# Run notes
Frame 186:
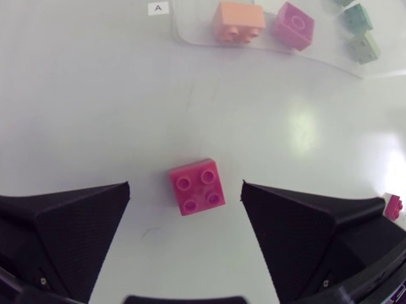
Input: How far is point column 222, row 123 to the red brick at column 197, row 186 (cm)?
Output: 5.0 cm
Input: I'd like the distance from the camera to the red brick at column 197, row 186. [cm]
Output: 12.7 cm
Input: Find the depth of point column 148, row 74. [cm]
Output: 13.3 cm
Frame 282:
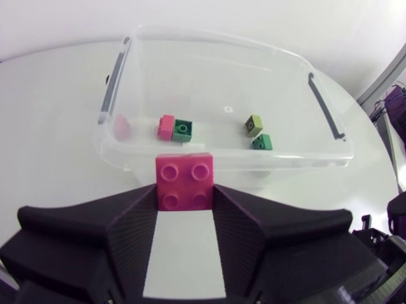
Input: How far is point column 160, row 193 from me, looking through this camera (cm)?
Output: 10.5 cm
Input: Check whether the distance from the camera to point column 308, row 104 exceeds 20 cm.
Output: yes
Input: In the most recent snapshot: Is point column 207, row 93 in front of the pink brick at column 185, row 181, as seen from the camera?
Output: no
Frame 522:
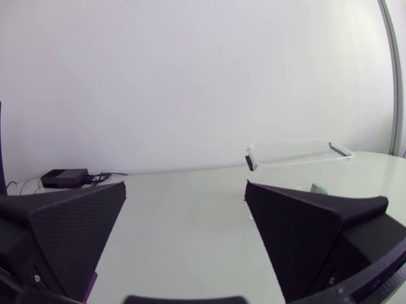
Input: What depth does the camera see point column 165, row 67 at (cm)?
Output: 71.3 cm
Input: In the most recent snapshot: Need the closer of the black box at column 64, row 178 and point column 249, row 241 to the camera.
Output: point column 249, row 241
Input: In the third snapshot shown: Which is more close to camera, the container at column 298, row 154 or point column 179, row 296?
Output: point column 179, row 296
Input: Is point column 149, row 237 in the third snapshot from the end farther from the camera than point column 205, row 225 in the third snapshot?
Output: no
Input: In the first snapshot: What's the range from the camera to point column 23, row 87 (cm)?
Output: 11.6 cm
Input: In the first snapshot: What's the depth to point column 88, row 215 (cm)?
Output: 6.8 cm
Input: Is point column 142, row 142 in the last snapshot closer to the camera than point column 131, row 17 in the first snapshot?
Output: no
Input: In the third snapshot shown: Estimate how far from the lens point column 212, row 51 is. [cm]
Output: 70.5 cm
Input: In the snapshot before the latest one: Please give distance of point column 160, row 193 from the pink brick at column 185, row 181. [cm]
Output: 1.6 cm
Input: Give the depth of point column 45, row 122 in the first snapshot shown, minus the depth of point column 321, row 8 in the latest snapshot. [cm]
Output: -52.2 cm
